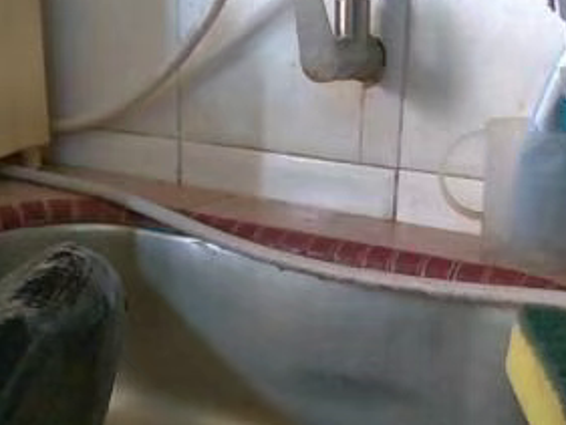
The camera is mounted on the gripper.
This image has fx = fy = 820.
In camera coordinates, the surface at 359,127 has a depth of 0.561 metres.
The estimated depth of the surface at 160,212 from the camera is 0.554 metres.
The photo places the surface at 280,152 at a depth of 0.599 metres.
The distance from the camera to the surface at 468,371 is 0.440 metres.
In camera coordinates, the surface at 484,27 has a depth of 0.501 metres.
The estimated depth of the surface at 462,174 from the camera is 0.525 metres.
The real-world distance between the surface at 462,174 and the surface at 160,212 is approximately 0.203 metres.
From the viewpoint of this photo, the surface at 389,200 is 0.558 metres away.
